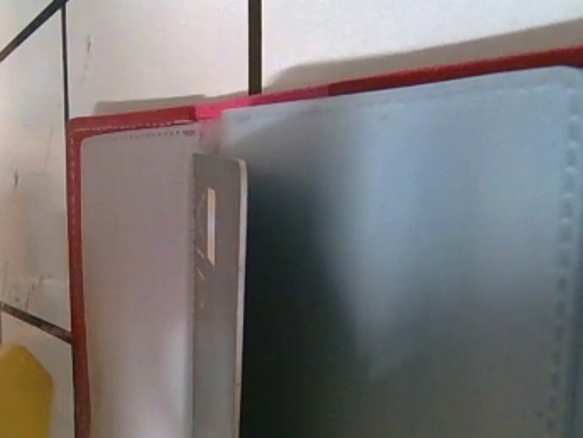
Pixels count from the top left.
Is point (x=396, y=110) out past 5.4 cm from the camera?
yes
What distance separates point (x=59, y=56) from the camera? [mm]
198 mm
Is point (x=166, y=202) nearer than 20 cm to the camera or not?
yes
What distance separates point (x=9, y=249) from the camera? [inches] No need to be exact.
10 in
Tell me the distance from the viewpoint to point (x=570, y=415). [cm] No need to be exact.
6 cm
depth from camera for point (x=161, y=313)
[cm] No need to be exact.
13 cm
